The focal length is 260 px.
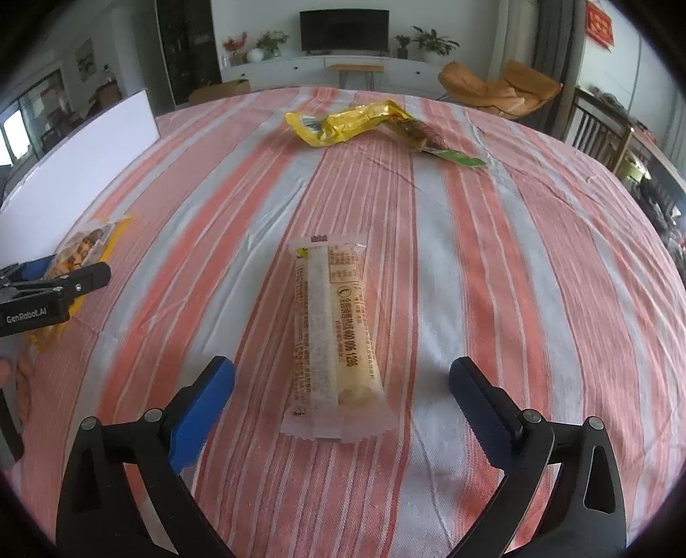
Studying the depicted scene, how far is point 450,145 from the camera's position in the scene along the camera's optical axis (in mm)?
227

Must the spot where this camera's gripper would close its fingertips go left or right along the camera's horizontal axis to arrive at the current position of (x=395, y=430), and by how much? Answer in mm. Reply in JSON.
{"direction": "right", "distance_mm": 19}

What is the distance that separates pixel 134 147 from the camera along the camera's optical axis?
305 millimetres

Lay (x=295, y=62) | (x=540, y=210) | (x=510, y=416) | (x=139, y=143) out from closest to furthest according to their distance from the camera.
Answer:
(x=510, y=416), (x=540, y=210), (x=139, y=143), (x=295, y=62)

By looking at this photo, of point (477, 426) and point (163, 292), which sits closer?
point (477, 426)

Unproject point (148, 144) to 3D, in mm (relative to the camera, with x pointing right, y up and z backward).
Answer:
(-347, 258, -336)

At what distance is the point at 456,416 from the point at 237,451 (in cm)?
8.5

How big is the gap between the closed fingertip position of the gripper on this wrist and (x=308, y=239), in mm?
65

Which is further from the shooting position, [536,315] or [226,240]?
[226,240]

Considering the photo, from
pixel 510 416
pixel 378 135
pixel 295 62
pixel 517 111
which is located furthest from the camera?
pixel 295 62

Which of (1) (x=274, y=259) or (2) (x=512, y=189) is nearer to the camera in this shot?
(1) (x=274, y=259)

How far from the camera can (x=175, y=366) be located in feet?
0.318

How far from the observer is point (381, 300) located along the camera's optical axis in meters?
0.119

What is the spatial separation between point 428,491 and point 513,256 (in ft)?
0.452

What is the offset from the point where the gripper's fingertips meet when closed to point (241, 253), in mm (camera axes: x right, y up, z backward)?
(-54, 55, -6)

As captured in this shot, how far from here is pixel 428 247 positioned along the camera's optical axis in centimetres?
14.0

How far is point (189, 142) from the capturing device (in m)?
0.245

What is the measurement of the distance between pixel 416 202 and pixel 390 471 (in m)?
0.152

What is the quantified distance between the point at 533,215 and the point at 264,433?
9.09 inches

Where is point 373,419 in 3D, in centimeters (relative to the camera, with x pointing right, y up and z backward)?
(1.2, -4.7, -8.5)

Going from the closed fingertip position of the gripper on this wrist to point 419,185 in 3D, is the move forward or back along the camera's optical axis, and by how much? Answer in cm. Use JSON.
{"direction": "forward", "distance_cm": 4.7}

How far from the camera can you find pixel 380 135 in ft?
0.747

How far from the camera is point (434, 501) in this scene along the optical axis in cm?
6.8

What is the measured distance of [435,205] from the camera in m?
0.163

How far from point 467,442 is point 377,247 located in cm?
10.3

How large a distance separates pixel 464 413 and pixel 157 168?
32.3 centimetres

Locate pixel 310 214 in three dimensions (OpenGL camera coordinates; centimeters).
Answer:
(-1.8, 4.3, -15.3)
